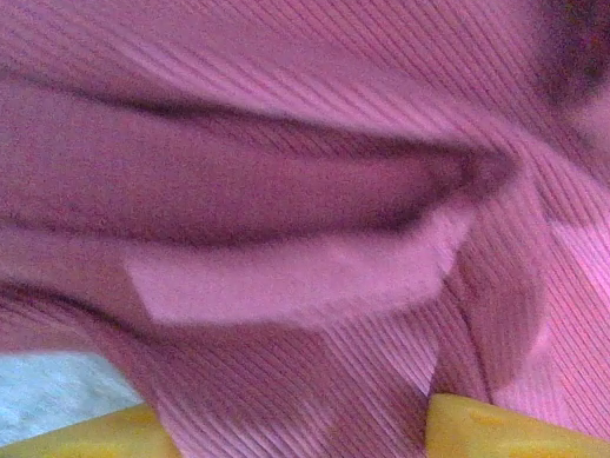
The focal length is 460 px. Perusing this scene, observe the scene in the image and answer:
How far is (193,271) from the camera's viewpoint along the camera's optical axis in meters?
0.076

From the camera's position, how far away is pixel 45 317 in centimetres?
7.4

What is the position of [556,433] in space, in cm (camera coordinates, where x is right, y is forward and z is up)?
(4.0, 7.1, -3.2)

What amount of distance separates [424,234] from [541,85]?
0.113 ft

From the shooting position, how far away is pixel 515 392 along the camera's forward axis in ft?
0.293

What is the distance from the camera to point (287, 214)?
0.080 meters

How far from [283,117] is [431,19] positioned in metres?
0.029

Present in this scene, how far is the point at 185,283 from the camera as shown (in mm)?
75

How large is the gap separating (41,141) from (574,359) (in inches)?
4.27

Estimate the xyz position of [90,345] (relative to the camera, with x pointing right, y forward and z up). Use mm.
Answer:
(-37, 78, -20)

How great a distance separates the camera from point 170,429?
7.3 centimetres

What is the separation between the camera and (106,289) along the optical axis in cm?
7.4

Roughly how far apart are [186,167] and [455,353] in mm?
61

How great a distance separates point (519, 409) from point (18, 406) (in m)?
0.097

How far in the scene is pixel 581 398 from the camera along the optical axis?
97 mm

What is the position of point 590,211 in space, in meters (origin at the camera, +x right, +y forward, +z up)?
(0.053, 0.084, 0.003)

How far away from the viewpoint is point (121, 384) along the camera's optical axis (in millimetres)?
87
